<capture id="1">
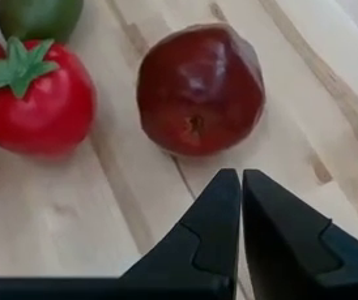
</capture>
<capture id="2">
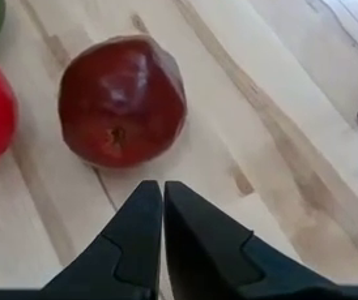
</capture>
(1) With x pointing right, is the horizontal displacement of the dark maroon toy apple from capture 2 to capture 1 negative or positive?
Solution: Positive
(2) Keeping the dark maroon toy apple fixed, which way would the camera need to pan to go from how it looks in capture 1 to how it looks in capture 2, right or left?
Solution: Right
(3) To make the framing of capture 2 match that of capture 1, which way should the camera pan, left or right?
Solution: Left
